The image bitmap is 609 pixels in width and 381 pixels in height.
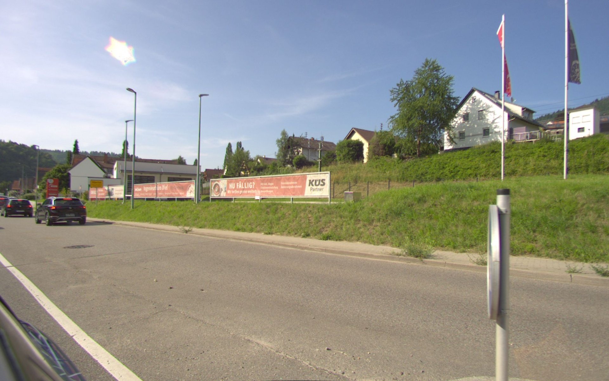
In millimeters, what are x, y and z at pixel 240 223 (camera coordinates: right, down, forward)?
(-1993, 1123, 10681)

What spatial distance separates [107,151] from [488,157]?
78.7m

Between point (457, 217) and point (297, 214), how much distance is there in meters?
5.24

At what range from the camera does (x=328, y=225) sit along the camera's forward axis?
33.3 feet

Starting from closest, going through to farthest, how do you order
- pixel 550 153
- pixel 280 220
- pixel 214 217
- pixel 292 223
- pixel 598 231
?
1. pixel 598 231
2. pixel 292 223
3. pixel 280 220
4. pixel 214 217
5. pixel 550 153

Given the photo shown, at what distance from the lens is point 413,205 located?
9.62 m

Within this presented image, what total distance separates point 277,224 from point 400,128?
131 feet

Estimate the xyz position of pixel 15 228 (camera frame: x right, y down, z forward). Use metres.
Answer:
(-7.55, 1.00, 8.41)

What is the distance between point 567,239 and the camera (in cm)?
682

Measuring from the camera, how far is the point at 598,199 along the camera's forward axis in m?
7.67

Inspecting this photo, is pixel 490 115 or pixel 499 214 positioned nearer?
pixel 499 214

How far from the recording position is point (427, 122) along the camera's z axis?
45824mm

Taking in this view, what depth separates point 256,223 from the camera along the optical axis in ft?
34.9

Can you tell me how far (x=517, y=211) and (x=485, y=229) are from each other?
3.54ft

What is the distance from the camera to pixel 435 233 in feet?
26.9

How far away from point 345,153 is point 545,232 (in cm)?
5303

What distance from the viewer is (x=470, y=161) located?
35.5m

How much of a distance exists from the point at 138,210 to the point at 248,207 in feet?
23.8

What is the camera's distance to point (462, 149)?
39932mm

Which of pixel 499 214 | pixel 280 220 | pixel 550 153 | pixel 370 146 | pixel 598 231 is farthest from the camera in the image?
pixel 370 146

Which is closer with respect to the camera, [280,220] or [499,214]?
[499,214]

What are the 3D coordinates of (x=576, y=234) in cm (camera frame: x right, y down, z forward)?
(601, 94, 687)
